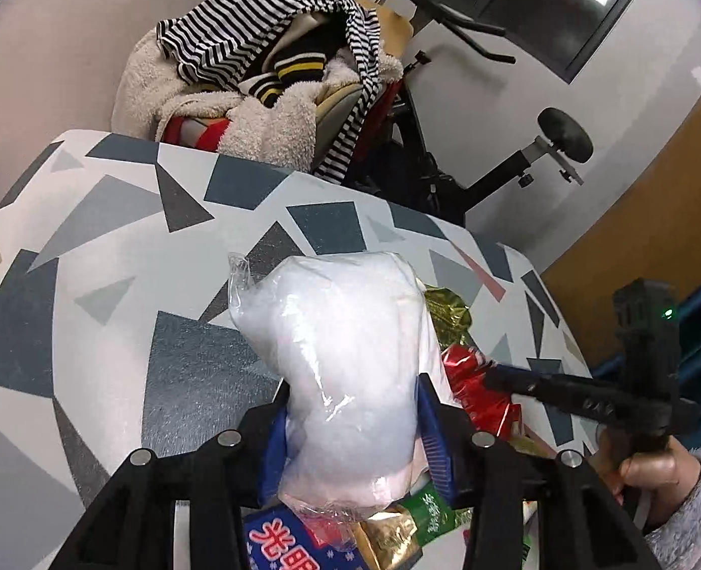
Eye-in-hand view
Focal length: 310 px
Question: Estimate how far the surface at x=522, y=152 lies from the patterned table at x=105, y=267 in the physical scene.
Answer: About 1022 mm.

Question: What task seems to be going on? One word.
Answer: Grasping

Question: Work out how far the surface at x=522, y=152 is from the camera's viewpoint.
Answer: About 789 mm.

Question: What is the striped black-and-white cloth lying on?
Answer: It is draped over a chair piled with fabric, behind the table.

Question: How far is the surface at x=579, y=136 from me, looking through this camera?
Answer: About 656 mm.

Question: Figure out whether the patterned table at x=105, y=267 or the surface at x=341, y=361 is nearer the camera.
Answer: The surface at x=341, y=361.

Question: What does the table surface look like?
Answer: It is white with grey, dark and reddish geometric shapes.

